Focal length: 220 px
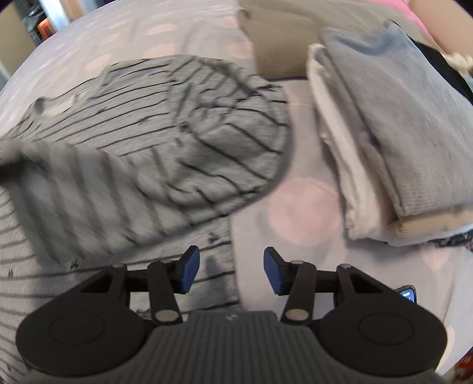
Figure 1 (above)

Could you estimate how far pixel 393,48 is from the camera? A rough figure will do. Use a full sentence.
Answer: The camera's distance to pixel 393,48 comes out to 13 cm.
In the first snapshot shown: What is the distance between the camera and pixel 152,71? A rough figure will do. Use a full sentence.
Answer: The depth at pixel 152,71 is 30 cm.
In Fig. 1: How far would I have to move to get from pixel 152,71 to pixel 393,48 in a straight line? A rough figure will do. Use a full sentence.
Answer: The actual distance between pixel 152,71 and pixel 393,48 is close to 34 cm.
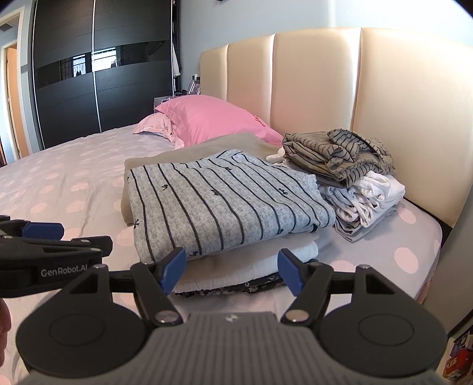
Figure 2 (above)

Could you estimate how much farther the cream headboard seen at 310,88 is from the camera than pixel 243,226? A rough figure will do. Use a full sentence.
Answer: The additional distance from the camera to the cream headboard seen at 310,88, beyond pixel 243,226, is 49 cm.
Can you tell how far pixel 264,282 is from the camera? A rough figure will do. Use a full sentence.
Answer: The z-distance from the camera to pixel 264,282 is 33 cm.
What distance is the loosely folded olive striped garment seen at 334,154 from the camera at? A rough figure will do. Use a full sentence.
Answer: The depth of the loosely folded olive striped garment seen at 334,154 is 40 cm.
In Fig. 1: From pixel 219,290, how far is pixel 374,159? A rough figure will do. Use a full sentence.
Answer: The straight-line distance between pixel 219,290 and pixel 374,159 is 16 cm.
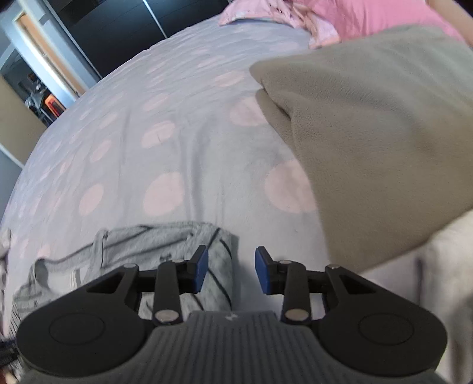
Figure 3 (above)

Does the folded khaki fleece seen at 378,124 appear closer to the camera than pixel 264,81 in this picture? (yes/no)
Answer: yes
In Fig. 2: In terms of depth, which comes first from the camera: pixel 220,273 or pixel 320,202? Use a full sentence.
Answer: Between pixel 220,273 and pixel 320,202, the one closer to the camera is pixel 220,273.
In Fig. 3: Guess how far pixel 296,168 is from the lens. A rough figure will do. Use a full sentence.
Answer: The depth of pixel 296,168 is 23 cm.
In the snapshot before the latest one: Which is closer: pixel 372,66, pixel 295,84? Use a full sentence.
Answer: Measured from the camera, the closer of pixel 372,66 and pixel 295,84 is pixel 372,66.
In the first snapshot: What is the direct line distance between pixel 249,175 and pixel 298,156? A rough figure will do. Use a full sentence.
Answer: The straight-line distance between pixel 249,175 and pixel 298,156 is 6 cm.
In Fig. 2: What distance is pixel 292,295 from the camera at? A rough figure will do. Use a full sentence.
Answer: In camera coordinates, pixel 292,295 has a depth of 32 cm.
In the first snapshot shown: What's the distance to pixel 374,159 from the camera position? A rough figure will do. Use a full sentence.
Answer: By my estimate, pixel 374,159 is 13 cm from the camera.
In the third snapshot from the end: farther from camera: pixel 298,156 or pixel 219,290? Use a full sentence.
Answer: Ranking pixel 298,156 and pixel 219,290 by depth, the farther comes out as pixel 298,156.
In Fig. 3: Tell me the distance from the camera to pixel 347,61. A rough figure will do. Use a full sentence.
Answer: Looking through the camera, pixel 347,61 is about 19 cm away.
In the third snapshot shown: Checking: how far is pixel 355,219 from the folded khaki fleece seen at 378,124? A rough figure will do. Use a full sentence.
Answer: As the crow flies, pixel 355,219 to the folded khaki fleece seen at 378,124 is 9 cm.
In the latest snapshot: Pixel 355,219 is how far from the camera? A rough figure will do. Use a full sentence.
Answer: Seen from the camera, pixel 355,219 lies at a depth of 15 cm.
